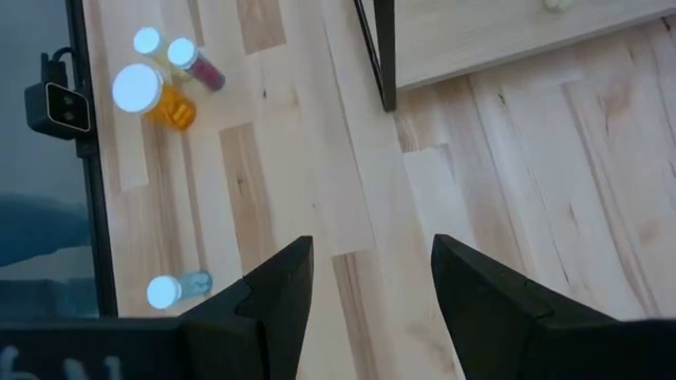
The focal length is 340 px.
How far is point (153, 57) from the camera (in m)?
0.319
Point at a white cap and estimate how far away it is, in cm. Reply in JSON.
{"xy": [137, 84], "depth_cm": 30.2}
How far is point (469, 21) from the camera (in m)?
0.287
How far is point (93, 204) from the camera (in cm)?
36.7
